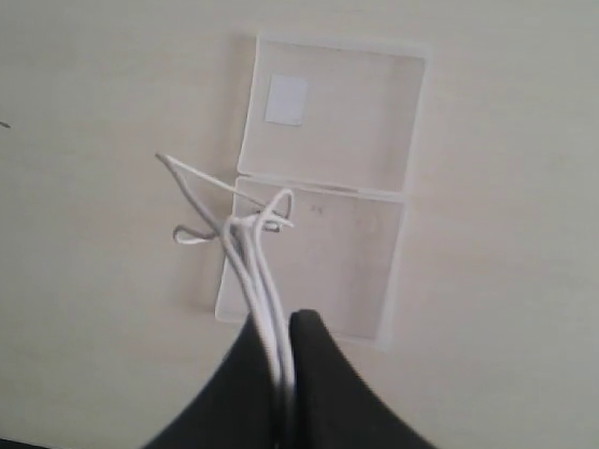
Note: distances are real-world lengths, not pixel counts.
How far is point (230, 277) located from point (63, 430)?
155 millimetres

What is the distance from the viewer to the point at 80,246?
0.363m

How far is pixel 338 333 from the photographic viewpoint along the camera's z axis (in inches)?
13.73

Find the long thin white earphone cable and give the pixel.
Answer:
[258,277]

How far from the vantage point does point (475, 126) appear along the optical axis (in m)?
0.341

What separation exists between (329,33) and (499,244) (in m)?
0.175

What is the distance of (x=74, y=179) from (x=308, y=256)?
17.0 cm

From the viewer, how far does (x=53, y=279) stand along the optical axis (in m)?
0.365

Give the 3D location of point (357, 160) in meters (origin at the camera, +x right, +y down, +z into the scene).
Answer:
(0.038, -0.042, 0.346)

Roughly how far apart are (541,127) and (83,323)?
0.327m

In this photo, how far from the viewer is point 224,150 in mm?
354

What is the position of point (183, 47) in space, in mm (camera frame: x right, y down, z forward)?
(-79, -121, 357)

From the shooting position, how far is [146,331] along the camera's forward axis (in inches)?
14.17

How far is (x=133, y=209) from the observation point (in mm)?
360

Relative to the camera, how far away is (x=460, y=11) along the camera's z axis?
1.122ft
